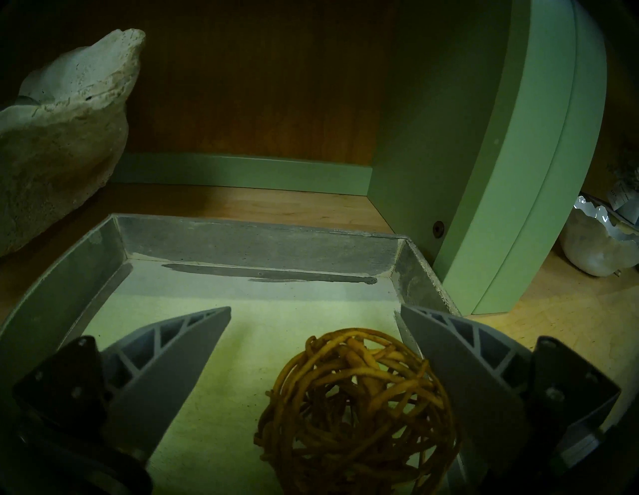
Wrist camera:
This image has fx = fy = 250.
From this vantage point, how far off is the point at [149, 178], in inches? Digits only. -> 15.2
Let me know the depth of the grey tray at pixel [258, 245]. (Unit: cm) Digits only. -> 21.8
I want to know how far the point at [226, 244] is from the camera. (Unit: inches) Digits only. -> 8.4
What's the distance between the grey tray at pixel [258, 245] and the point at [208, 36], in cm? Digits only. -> 32.7
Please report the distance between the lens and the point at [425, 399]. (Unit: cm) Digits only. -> 7.3
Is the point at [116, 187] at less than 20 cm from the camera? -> No.
